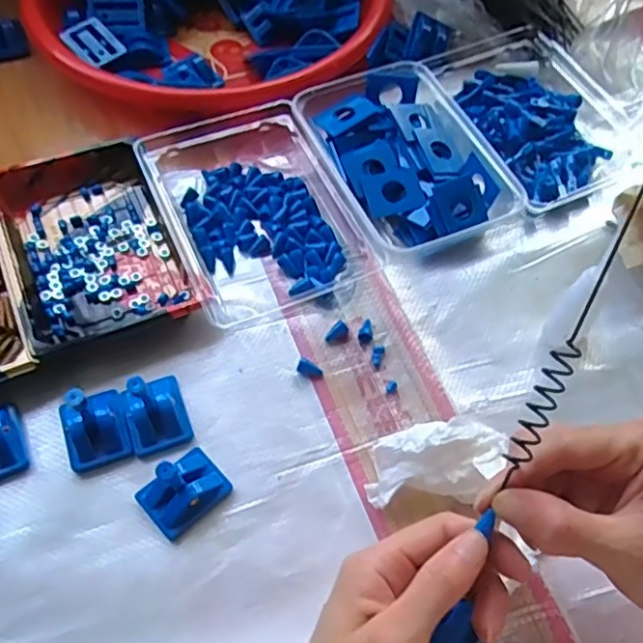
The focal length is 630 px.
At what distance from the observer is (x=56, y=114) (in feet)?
1.77

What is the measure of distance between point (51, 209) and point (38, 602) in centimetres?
26.8

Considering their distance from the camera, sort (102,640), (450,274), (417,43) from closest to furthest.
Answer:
(102,640), (450,274), (417,43)

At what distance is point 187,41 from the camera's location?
57.8cm

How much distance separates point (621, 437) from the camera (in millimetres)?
262

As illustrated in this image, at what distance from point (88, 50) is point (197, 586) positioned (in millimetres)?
436

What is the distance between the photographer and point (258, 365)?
0.40 metres

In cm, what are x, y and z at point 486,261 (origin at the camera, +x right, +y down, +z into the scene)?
(11.7, -4.3, 44.4)

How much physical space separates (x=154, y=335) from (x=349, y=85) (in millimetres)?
246

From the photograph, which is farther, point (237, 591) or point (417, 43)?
point (417, 43)

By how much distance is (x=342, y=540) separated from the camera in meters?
0.34

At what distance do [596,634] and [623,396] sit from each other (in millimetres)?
145

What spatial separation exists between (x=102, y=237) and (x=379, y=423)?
23.5cm

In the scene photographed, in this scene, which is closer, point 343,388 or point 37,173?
point 343,388

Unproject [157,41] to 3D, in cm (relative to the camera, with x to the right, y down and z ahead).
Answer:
(-13.6, -23.4, 55.8)

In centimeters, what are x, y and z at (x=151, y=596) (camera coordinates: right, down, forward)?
(-8.9, 14.4, 32.9)

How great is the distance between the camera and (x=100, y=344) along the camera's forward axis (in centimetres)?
40.1

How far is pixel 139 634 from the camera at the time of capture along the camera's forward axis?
318 mm

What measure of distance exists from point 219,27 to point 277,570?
471 millimetres

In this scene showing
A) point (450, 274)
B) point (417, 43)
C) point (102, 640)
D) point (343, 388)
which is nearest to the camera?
point (102, 640)

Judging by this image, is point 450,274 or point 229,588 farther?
point 450,274

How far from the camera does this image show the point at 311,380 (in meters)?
0.40

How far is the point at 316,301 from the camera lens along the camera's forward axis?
428 mm
